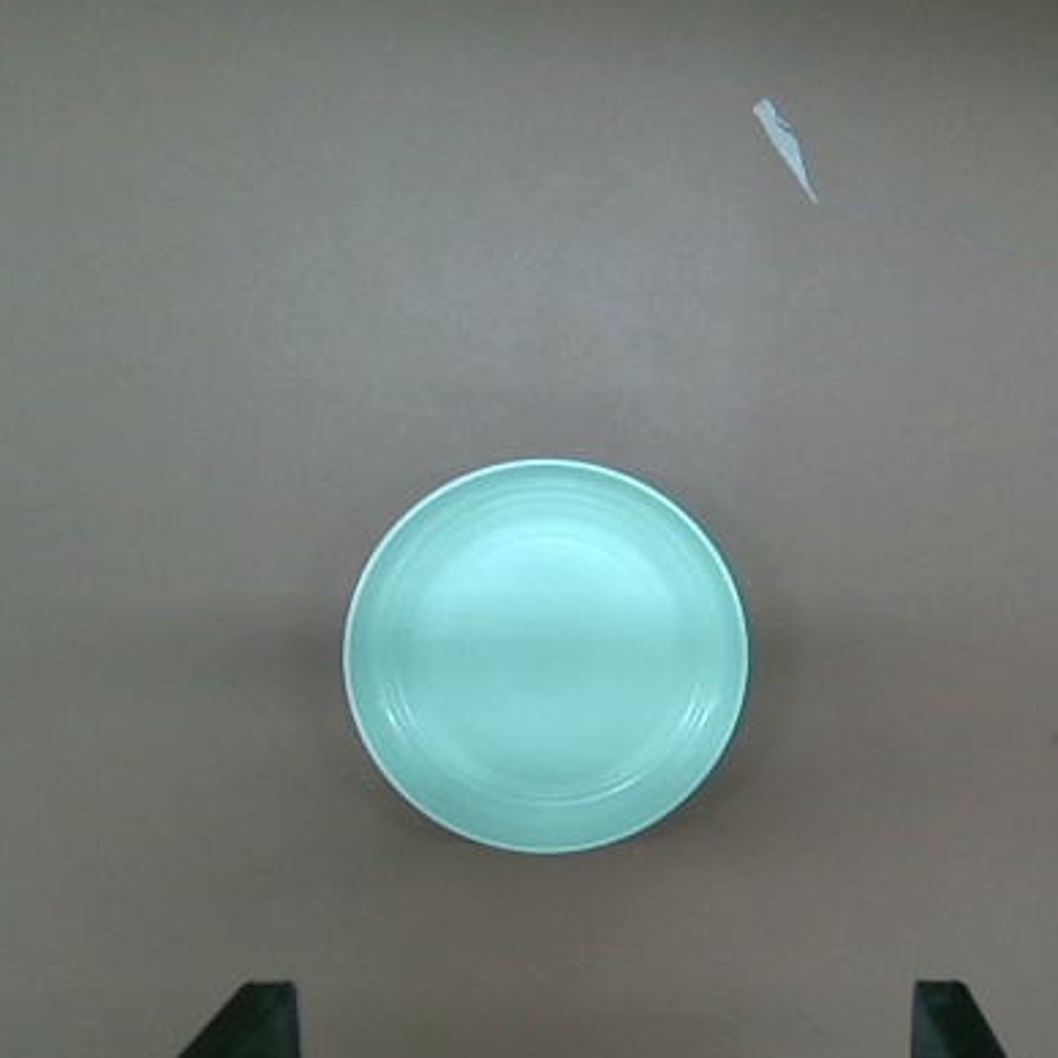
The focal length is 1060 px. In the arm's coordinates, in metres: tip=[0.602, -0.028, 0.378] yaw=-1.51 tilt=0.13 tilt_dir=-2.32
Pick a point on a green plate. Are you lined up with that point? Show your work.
Green plate: pixel (548, 621)
Spot straight below the gripper: (588, 598)
Error right in the image ≈ -0.021 m
Error up in the image ≈ -0.011 m
Image right, in the arm's axes = (cos(yaw), sin(yaw)) = (cos(-1.51), sin(-1.51)) = (0.061, -0.998)
Image up, in the arm's axes = (-sin(yaw), cos(yaw)) = (0.998, 0.061)
Move = error right × image right + error up × image up = -0.021 × (0.061, -0.998) + (-0.011) × (0.998, 0.061) = (-0.012, 0.020) m
New position = tip + move = (0.602, -0.028) + (-0.012, 0.020) = (0.590, -0.008) m
Distance to move = √((-0.012)² + 0.020²) = 0.023 m
Lined up (within 0.02 m)? 0.023 ≥ 0.02, so no
